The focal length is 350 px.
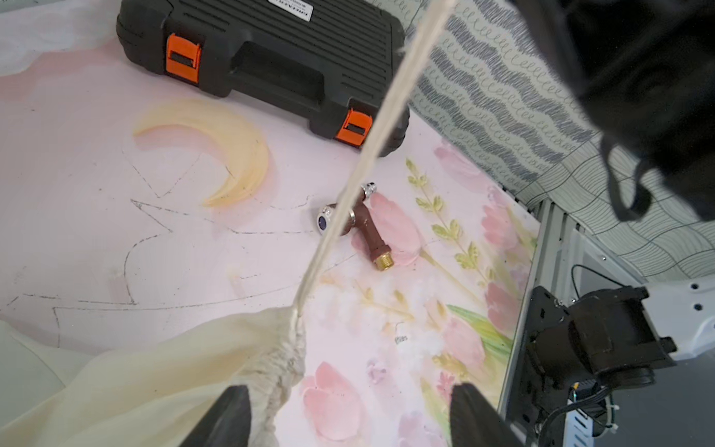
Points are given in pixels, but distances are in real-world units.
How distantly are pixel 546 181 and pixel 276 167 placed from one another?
516mm

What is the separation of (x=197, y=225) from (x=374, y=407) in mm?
252

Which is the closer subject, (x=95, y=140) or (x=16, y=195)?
(x=16, y=195)

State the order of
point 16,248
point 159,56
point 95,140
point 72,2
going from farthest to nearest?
point 72,2
point 159,56
point 95,140
point 16,248

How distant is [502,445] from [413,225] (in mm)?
431

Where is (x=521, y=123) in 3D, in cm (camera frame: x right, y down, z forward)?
(29.5, -17.1, 63.1)

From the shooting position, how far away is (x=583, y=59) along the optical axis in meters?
0.07

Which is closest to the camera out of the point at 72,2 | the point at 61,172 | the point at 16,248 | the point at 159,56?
the point at 16,248

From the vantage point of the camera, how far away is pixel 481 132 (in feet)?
2.22

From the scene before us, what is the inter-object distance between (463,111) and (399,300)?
0.41 meters

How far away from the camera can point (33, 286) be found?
284mm

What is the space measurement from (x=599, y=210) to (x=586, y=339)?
365 mm

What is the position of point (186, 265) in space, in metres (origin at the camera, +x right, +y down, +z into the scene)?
(-0.169, 0.037, 0.343)

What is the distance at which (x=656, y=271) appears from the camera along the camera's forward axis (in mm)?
670

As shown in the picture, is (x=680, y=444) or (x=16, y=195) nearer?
(x=16, y=195)

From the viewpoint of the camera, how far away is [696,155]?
0.07 meters

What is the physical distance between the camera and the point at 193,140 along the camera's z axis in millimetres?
409

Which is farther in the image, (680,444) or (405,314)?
(680,444)

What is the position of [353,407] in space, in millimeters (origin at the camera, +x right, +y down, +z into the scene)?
(-4, 167, 350)

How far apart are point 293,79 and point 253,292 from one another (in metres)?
0.27

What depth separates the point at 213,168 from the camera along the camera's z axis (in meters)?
0.40

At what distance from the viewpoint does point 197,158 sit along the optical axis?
0.40 m

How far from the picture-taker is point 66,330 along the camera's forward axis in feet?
0.92
